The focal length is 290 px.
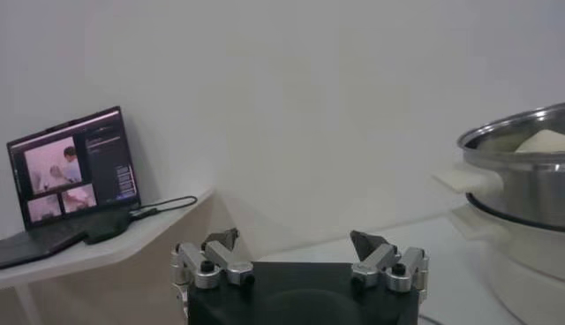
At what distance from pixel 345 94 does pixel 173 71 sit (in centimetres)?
41.1

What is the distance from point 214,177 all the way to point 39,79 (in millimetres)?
531

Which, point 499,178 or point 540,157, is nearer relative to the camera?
point 540,157

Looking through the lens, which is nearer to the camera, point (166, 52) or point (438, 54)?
point (438, 54)

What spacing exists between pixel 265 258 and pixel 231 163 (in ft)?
0.806

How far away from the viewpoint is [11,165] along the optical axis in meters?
0.775

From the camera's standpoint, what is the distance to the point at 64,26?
0.716 meters

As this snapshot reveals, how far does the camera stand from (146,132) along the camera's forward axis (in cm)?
72.7

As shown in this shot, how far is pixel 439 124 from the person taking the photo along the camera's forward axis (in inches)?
24.82

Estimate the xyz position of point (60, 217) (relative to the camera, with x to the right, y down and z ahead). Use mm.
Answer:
(-587, 142, 755)

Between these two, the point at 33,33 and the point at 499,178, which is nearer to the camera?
the point at 499,178

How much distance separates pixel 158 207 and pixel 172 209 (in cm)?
6.0

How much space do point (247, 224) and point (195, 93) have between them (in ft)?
1.130

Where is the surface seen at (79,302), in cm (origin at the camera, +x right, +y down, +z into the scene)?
(-59.1, 40.1, 83.2)

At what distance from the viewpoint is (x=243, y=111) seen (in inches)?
26.99

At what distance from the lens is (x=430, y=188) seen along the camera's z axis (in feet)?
2.144

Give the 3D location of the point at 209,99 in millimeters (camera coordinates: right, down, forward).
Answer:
(-177, -153, 692)

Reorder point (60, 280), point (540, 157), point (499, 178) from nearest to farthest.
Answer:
point (540, 157), point (499, 178), point (60, 280)

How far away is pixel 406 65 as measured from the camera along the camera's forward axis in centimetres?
62.1

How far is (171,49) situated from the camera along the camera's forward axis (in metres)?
0.687

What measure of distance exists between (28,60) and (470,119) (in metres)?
1.083

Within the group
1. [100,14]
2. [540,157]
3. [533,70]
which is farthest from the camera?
[100,14]

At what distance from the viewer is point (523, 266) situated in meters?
0.317
